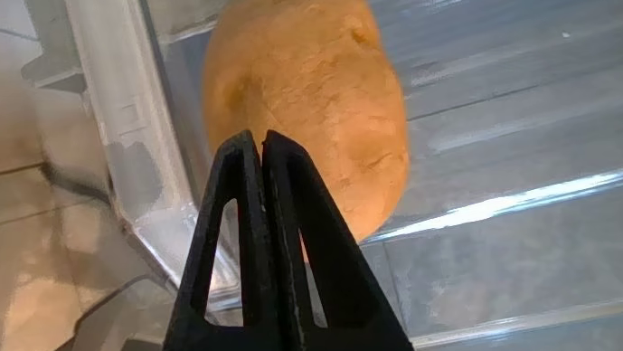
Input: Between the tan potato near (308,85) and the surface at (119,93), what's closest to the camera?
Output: Of the surface at (119,93) and the tan potato near (308,85), the one nearer the lens is the tan potato near (308,85).
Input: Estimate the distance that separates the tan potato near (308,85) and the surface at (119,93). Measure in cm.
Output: The direct distance between the tan potato near (308,85) and the surface at (119,93) works out to 6.8 cm.
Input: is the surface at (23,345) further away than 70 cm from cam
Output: yes
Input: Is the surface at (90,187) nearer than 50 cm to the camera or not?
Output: no
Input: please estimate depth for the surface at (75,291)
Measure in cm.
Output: The camera is separated from the surface at (75,291) by 119.1 cm.
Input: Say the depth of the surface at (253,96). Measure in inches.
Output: The range from the camera to the surface at (253,96) is 6.1 in.
